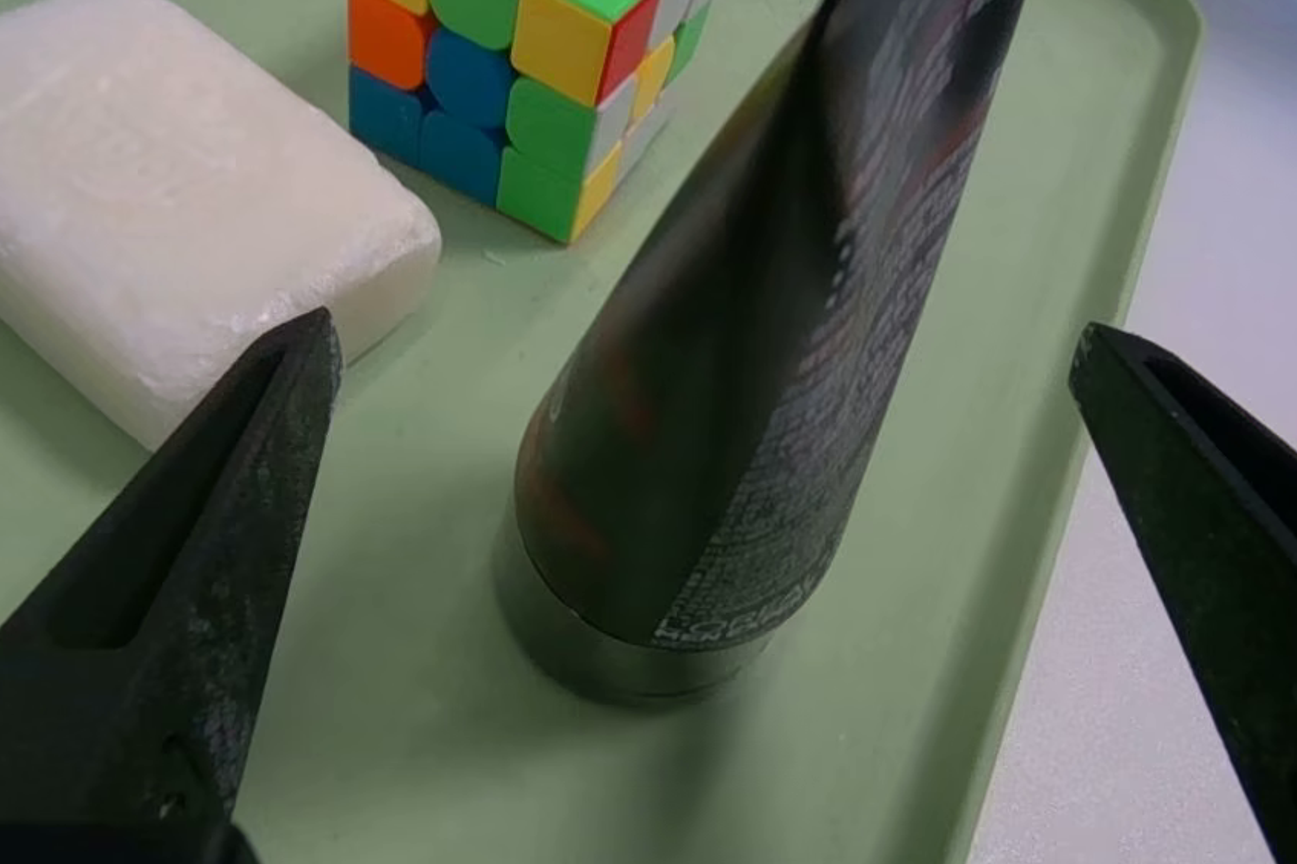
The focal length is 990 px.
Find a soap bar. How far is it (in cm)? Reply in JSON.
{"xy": [147, 202], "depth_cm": 15.4}
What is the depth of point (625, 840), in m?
0.140
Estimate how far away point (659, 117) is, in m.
0.227
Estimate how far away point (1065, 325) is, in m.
0.232
